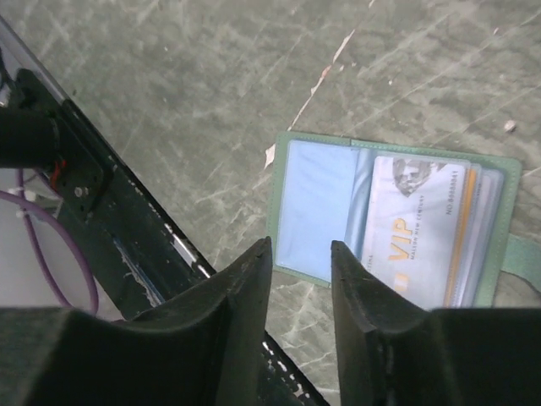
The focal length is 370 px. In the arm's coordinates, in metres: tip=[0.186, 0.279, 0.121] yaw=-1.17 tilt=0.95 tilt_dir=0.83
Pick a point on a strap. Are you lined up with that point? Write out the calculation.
Strap: pixel (529, 262)
Where the gripper would land if lowered straight down: (378, 226)
Offset right in the image ~ 0.082 m
Offset up in the image ~ -0.016 m
Image right, in the arm's axes = (cos(yaw), sin(yaw)) = (cos(-1.17), sin(-1.17)) = (0.390, -0.921)
Image up, in the arm's axes = (-sin(yaw), cos(yaw)) = (0.921, 0.390)
Move = offset right * image right + offset up * image up = 0.082 * (0.390, -0.921) + (-0.016) * (0.921, 0.390) = (0.017, -0.082) m
New position = tip + move = (0.186, 0.279) + (0.017, -0.082) = (0.203, 0.197) m
Length of the move = sqrt(0.017**2 + (-0.082)**2) = 0.084 m
Lined up (within 0.02 m)? 0.084 >= 0.02, so no
